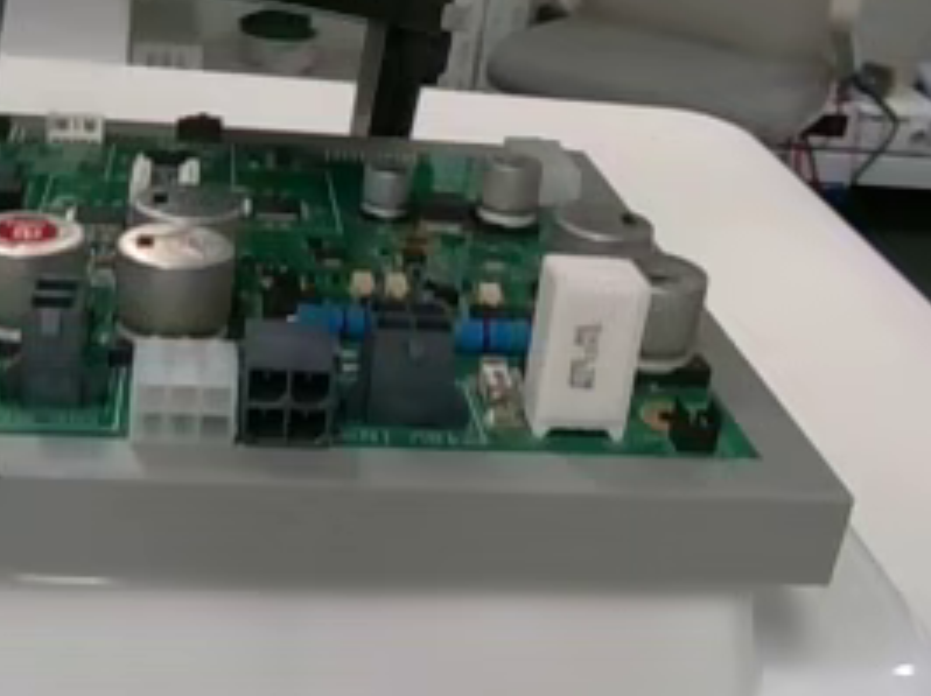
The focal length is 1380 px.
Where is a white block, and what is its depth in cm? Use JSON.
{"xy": [586, 334], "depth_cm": 19.3}
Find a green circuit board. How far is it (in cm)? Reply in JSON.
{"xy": [302, 239], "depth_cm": 25.7}
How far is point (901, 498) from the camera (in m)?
0.50
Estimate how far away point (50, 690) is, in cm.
19.4
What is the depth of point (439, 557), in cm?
18.7
